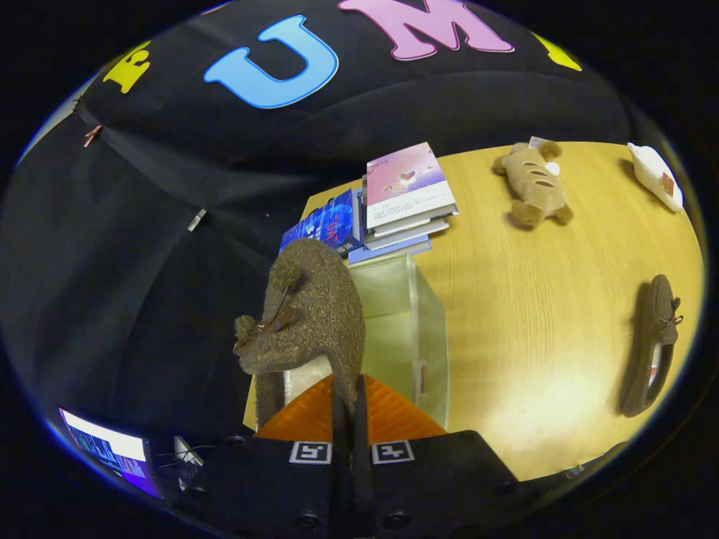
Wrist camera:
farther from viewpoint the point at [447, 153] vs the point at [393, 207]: The point at [447, 153]
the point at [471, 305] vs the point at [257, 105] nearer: The point at [471, 305]
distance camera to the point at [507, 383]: 261 mm
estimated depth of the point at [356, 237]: 471 mm
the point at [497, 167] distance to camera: 443 mm
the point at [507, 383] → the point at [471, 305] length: 154 mm
